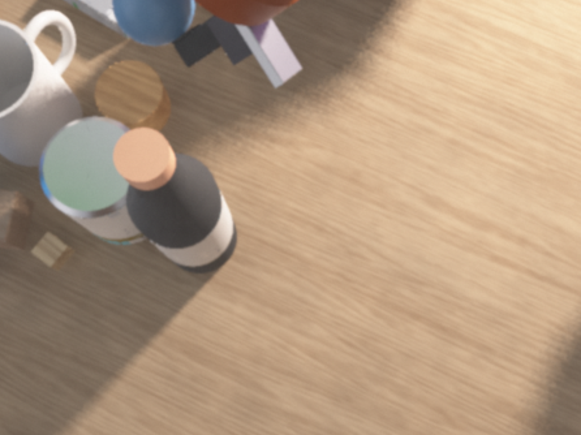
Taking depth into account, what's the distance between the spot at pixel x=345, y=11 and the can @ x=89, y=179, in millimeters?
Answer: Around 285 mm, point to point.
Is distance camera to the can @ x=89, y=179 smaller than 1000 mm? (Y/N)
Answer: Y
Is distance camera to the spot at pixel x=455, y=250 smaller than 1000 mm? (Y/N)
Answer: Y
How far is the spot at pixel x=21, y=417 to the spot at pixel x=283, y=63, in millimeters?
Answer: Close to 396 mm.
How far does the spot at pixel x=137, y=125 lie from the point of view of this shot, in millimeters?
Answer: Around 610 mm.
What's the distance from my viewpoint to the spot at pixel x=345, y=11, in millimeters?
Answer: I'd say 664 mm.
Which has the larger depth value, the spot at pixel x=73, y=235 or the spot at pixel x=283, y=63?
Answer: Farther: the spot at pixel x=73, y=235
